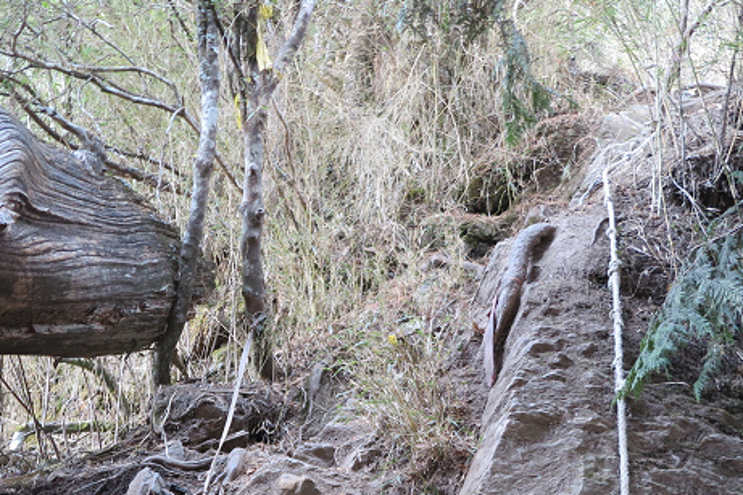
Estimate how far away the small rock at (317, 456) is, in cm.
295.3
